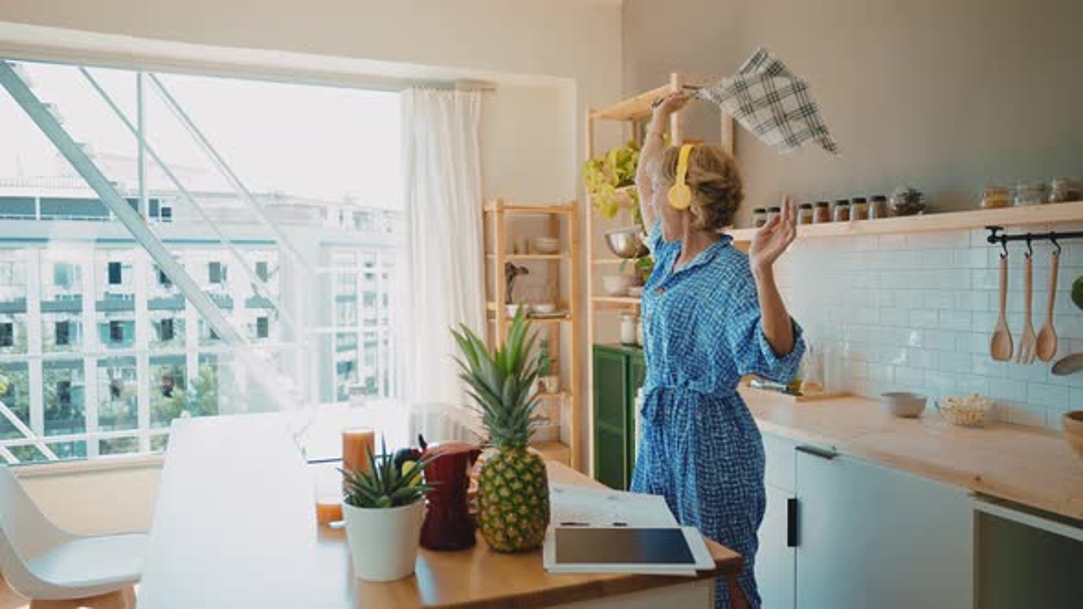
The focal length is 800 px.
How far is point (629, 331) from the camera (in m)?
4.410
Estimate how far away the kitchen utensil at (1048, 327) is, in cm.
244.5
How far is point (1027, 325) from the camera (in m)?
2.504
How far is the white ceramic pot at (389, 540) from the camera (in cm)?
137.4
